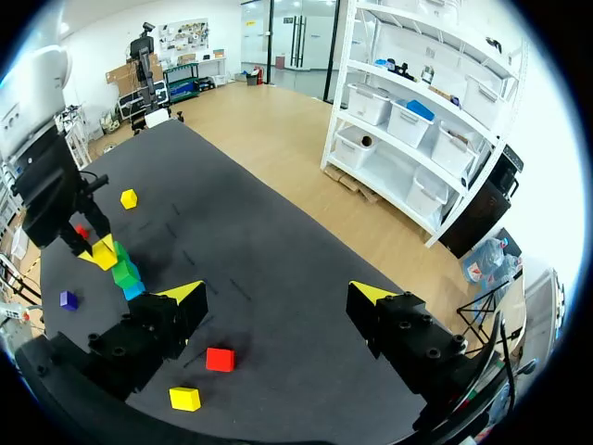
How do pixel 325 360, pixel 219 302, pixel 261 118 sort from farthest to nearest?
1. pixel 261 118
2. pixel 219 302
3. pixel 325 360

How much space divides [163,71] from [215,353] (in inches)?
149.90

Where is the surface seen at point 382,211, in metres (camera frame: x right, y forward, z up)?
(0.754, 1.374, 0.031)

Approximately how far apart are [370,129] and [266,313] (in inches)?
49.72

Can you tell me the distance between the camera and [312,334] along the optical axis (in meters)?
0.238

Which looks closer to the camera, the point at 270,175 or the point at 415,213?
the point at 415,213

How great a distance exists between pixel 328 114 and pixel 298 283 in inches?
108.98

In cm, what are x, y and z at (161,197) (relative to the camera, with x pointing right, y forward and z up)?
(-27.5, 38.0, 4.0)

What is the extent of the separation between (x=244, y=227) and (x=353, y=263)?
0.202 metres

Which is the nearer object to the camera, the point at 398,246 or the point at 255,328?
the point at 255,328

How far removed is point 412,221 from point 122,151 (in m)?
1.845

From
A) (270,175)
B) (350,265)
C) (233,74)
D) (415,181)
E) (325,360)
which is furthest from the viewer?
(233,74)

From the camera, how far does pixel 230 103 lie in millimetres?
2570

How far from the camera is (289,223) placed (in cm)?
35.9

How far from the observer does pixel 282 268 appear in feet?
0.991

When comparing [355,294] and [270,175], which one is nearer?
[355,294]

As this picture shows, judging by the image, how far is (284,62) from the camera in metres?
2.832

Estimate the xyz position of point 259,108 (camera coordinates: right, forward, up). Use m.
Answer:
(-0.334, 2.434, 1.490)

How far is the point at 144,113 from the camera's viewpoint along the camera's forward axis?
1.913 m

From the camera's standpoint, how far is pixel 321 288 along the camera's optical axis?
0.928ft

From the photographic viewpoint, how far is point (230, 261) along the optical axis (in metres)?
0.302

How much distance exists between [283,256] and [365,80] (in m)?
1.712

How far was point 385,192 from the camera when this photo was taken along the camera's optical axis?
129.2 centimetres
